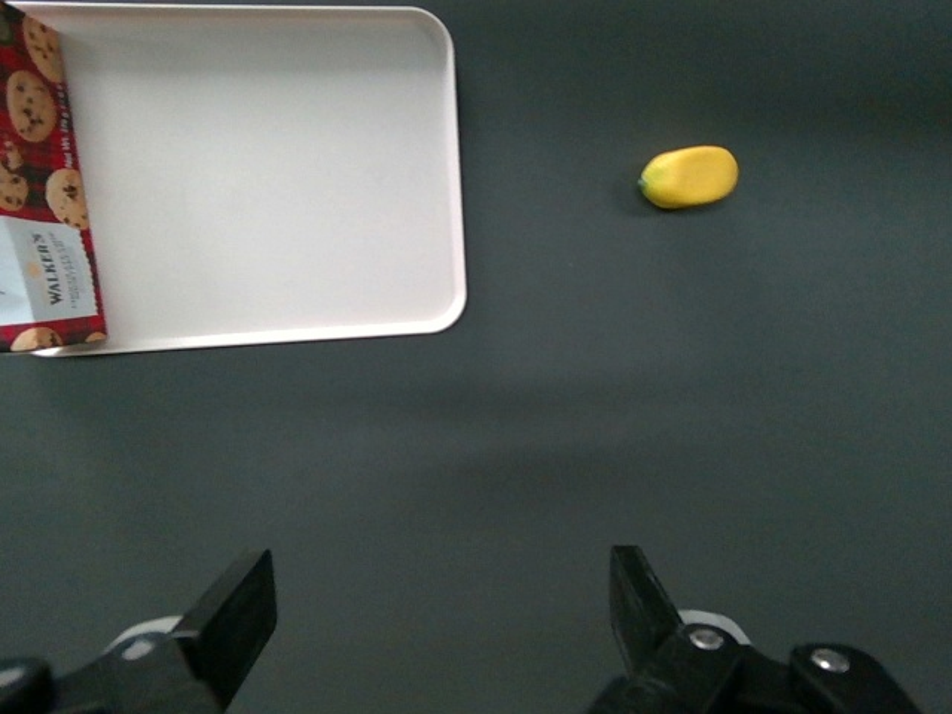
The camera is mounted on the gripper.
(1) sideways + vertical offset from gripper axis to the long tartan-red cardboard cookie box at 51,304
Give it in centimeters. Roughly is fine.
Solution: Aiming the tool tip at the long tartan-red cardboard cookie box at 51,304 without moving forward requires 29 centimeters left and 5 centimeters up.
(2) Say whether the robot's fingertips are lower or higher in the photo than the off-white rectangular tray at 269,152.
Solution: In the photo, the robot's fingertips appear lower than the off-white rectangular tray at 269,152.
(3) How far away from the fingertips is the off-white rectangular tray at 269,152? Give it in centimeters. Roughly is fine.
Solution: The off-white rectangular tray at 269,152 is located 42 centimeters from the end effector's fingertips.
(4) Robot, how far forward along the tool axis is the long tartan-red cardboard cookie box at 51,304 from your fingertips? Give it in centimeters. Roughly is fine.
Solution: Measured along the approach axis, the fingertips are short of the long tartan-red cardboard cookie box at 51,304 by 26 centimeters.
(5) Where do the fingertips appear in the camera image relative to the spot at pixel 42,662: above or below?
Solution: The fingertips appear above the spot at pixel 42,662 in the camera image.
